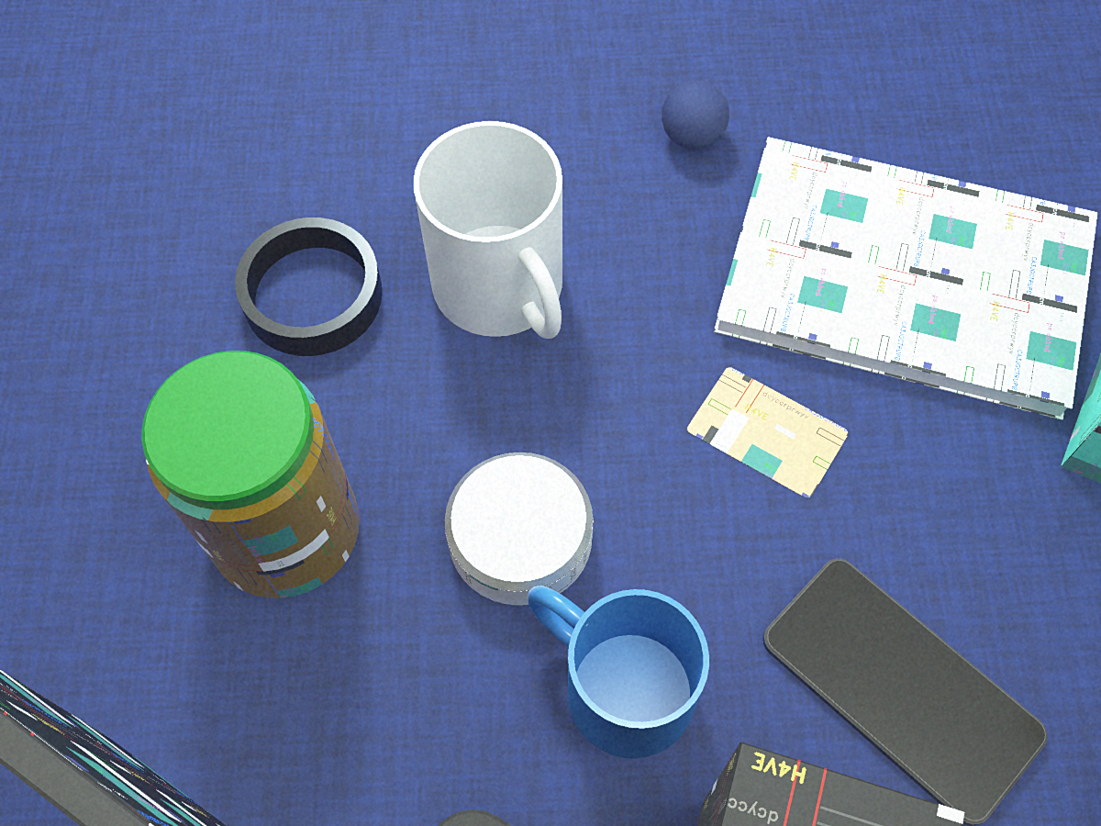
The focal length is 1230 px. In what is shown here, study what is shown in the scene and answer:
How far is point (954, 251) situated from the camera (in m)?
0.80

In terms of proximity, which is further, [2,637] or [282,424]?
[2,637]

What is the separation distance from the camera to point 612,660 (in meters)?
0.69

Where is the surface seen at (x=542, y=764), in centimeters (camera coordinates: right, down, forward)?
(-0.4, 19.2, 67.2)

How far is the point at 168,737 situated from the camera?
0.68 m

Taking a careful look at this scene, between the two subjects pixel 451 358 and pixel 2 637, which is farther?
pixel 451 358

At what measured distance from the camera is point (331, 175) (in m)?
0.85

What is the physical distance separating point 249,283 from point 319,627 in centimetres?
23.2

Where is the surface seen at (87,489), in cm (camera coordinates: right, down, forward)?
(-28.2, 4.7, 74.8)

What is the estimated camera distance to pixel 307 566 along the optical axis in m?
0.68

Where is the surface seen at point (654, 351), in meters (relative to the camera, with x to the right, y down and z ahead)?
(0.067, -0.039, 0.786)

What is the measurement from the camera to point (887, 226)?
80.8 centimetres

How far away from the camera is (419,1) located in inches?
36.33

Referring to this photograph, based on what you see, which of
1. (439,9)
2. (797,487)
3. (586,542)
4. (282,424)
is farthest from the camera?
(439,9)

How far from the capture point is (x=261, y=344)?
792 millimetres

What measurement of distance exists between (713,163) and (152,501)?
43.5 centimetres

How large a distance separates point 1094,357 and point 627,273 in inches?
11.91

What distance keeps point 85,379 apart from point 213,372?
8.21 inches

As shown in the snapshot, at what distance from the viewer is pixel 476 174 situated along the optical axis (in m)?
0.77

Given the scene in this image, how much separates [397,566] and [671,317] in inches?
9.43

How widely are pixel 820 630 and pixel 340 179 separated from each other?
17.35 inches

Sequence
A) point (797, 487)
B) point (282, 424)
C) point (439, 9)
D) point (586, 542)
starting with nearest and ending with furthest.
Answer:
point (282, 424), point (586, 542), point (797, 487), point (439, 9)
